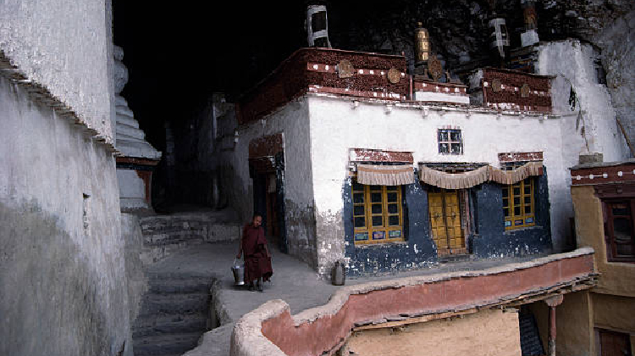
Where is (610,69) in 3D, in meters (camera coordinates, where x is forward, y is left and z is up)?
(13.89, -9.53, 3.51)

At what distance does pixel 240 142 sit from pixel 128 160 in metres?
3.30

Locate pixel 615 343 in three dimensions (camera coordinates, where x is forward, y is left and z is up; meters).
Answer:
(10.89, -7.58, -4.22)

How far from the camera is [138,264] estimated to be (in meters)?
8.09

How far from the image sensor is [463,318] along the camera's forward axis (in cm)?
832

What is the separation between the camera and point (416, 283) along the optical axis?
25.1 feet

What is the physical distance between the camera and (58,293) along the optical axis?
3.66m

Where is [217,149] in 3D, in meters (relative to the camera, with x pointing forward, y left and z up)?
(15.44, 3.62, 1.02)

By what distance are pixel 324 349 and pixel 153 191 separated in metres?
16.2

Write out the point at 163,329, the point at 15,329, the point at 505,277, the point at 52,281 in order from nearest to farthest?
1. the point at 15,329
2. the point at 52,281
3. the point at 163,329
4. the point at 505,277

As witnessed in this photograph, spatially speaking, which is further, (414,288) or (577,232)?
(577,232)

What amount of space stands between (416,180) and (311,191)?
2866 mm

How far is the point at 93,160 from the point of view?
544 centimetres

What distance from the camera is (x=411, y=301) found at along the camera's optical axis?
7.61 m

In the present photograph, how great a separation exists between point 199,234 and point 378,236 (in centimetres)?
490

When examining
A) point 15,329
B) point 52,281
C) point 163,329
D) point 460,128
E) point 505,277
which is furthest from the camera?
point 460,128

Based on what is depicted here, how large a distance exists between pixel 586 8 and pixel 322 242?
11879 millimetres

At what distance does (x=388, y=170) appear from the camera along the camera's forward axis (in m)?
9.62

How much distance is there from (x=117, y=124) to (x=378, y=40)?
1076cm

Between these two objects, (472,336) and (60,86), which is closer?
(60,86)

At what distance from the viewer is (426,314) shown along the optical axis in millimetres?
7715

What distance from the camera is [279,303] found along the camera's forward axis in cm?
492

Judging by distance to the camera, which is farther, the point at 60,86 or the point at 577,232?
the point at 577,232
